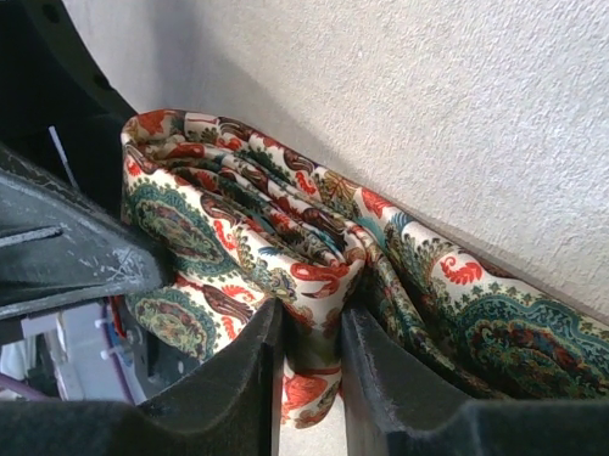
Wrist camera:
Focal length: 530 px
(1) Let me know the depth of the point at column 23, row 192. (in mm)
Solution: 159
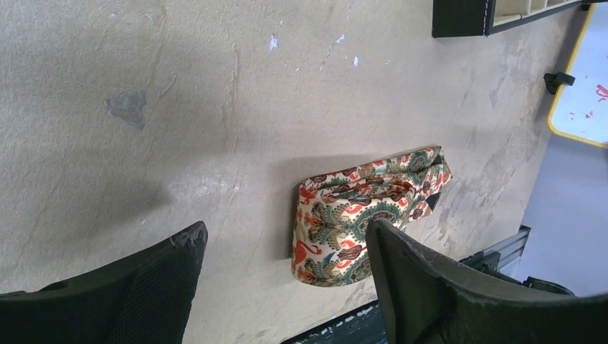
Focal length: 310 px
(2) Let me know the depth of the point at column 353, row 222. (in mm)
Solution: 194
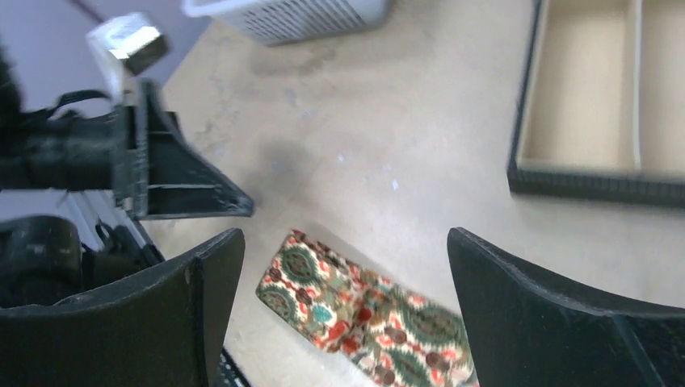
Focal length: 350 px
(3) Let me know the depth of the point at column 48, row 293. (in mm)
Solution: 325
